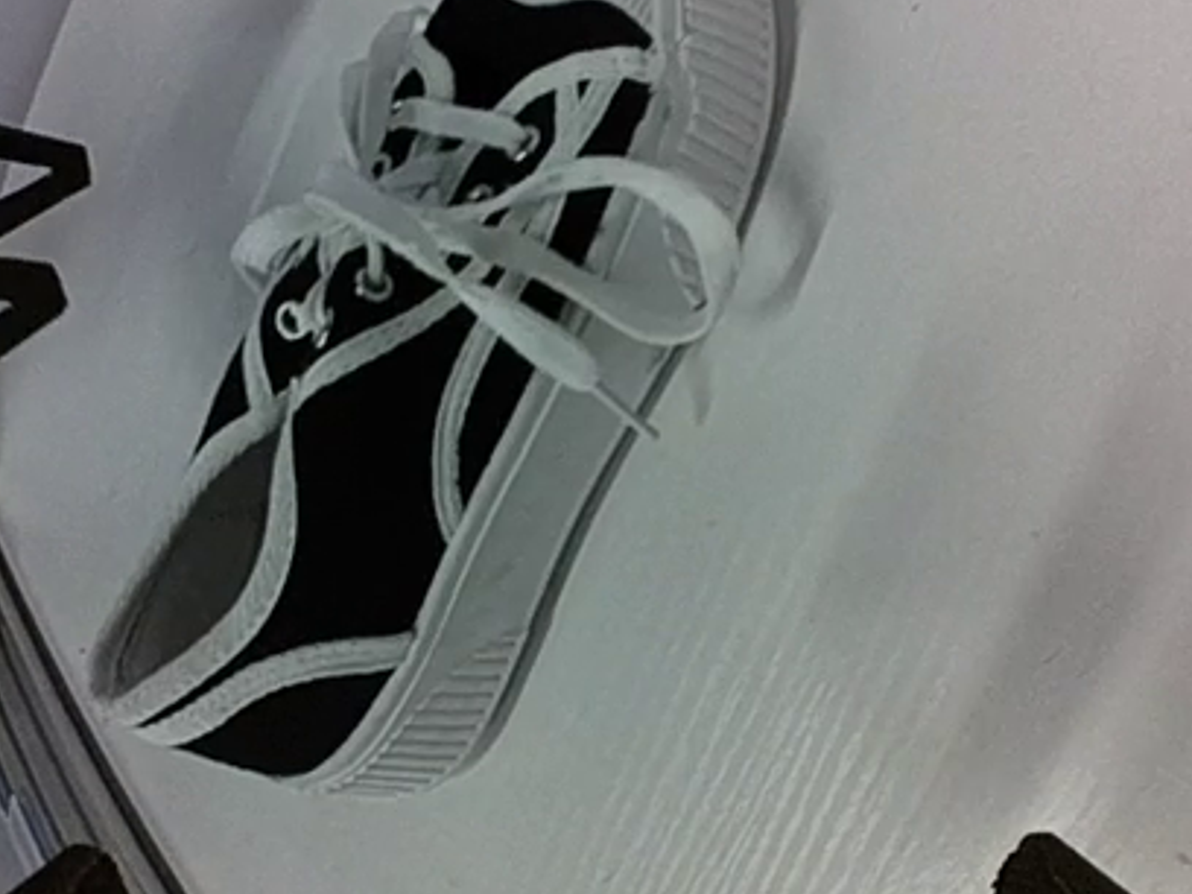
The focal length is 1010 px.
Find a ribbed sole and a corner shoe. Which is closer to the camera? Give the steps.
Ribbed sole: at (439, 717), depth ~ 22.1 cm
Corner shoe: at (489, 279), depth ~ 19.4 cm
Comparison: 19.4 < 22.1
Closer: corner shoe
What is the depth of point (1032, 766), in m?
0.157
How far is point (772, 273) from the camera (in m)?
0.212
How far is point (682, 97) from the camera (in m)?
0.197
